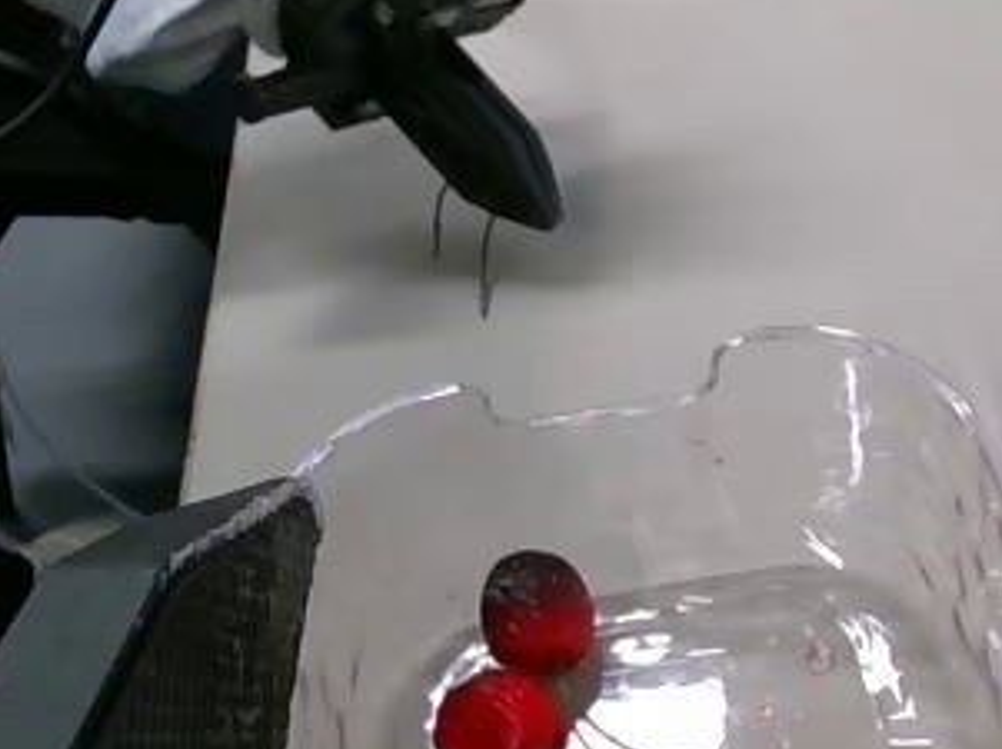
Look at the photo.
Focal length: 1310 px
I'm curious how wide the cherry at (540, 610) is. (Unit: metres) 0.028 m
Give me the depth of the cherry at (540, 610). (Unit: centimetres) 31.7 cm
